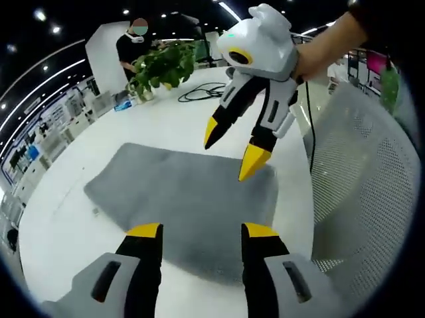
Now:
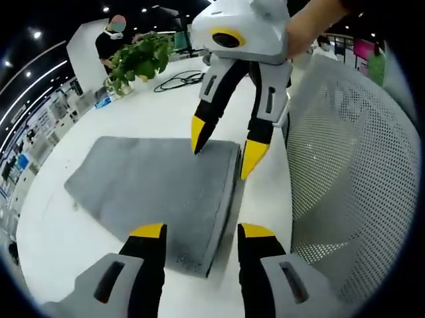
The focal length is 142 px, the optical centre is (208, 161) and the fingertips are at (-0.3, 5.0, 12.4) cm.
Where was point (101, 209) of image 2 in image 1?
[130, 219]
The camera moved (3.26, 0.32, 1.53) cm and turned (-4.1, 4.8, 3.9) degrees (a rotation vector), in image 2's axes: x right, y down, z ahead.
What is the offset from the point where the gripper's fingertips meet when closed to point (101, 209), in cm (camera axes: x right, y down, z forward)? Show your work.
Same point in image 1: (130, 219)
Lens distortion: too large to triangulate
Depth by eye ≈ 16.6 cm
Right of the camera ≈ -16.9 cm
Down from the camera ≈ 7.7 cm
Offset = (right, down, depth) - fingertips = (-16.9, 7.7, 16.6) - (-0.3, 5.0, 12.4) = (-16.6, 2.7, 4.2) cm
Between the fingers? no
